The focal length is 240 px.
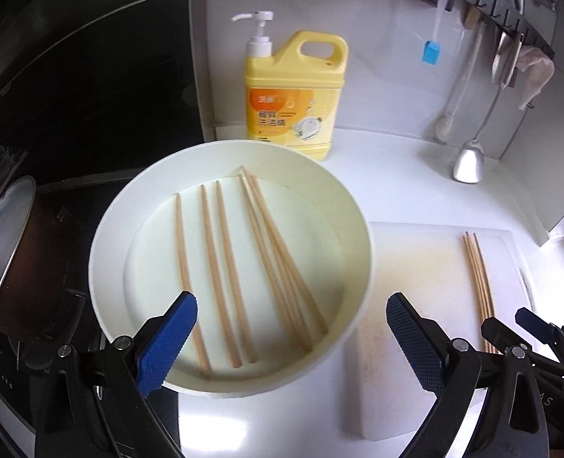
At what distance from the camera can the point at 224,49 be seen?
290mm

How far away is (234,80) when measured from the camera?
33.8 cm

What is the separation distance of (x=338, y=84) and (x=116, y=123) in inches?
13.65

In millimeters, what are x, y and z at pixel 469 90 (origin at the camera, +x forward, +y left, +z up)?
(310, -382, 286)

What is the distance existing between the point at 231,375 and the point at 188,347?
5.0 centimetres

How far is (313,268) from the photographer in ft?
0.84

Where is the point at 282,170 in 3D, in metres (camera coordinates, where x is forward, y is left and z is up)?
(0.312, 0.000, 0.078)

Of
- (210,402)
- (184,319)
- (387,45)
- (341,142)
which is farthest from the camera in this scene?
(341,142)

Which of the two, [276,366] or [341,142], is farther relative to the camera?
[341,142]

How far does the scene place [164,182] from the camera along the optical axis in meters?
0.29

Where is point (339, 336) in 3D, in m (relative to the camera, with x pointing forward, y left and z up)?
(0.162, -0.042, -0.081)

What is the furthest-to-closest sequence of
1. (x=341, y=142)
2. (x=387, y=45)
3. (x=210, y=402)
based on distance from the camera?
(x=341, y=142), (x=387, y=45), (x=210, y=402)

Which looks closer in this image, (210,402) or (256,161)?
(210,402)

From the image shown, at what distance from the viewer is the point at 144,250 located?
10.08 inches

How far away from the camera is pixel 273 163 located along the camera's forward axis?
0.31 meters

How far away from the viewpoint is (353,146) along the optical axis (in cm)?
43.8

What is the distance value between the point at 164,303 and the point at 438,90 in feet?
1.85

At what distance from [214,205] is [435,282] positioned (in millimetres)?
307

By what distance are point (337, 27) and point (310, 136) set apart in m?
0.19

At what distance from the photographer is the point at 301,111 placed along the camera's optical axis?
30.4 centimetres

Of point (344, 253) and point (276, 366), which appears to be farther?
point (344, 253)

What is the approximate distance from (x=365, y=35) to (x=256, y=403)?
0.52 m

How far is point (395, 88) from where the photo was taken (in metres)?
0.34
